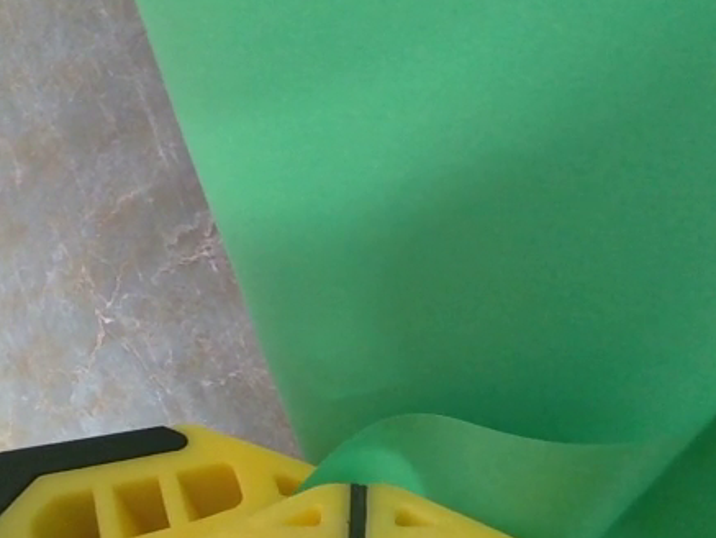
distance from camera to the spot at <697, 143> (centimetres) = 6.2
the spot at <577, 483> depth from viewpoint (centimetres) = 7.7
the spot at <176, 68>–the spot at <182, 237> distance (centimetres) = 3.9
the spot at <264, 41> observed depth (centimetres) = 10.6
